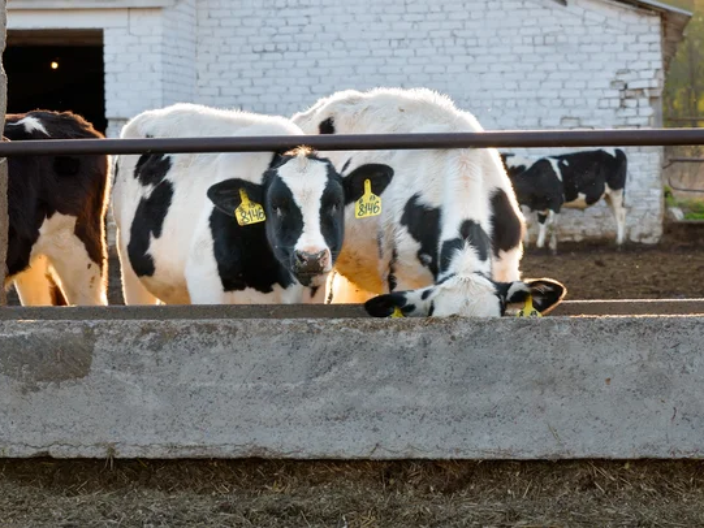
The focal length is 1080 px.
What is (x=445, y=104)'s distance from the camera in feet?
20.2

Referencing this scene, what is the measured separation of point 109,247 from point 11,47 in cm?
469

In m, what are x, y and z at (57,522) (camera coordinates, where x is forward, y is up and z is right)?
(3.73, -0.89, -1.01)

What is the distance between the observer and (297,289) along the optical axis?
18.5ft

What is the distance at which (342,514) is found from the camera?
377 centimetres

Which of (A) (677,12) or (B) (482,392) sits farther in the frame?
(A) (677,12)

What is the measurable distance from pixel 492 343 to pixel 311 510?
87 cm

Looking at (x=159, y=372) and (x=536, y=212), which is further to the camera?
(x=536, y=212)

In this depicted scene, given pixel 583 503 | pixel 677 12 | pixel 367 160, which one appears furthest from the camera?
pixel 677 12

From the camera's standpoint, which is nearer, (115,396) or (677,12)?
(115,396)

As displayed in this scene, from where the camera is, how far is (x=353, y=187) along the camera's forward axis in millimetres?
5375

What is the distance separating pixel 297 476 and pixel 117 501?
0.65 meters

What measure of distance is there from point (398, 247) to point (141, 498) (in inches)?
85.7

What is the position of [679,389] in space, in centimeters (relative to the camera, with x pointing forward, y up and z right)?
(384, -45, 116)

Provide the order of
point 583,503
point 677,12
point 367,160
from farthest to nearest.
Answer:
point 677,12
point 367,160
point 583,503

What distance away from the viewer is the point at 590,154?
60.3ft

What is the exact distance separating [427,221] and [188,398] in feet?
6.11

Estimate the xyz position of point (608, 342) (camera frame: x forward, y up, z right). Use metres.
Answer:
(3.85, -0.28, 0.91)

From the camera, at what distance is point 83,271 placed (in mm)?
7362

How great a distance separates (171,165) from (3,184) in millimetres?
2094

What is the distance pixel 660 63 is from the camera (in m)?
16.6

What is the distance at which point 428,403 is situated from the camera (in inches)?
152

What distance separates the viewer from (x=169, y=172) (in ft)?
21.3
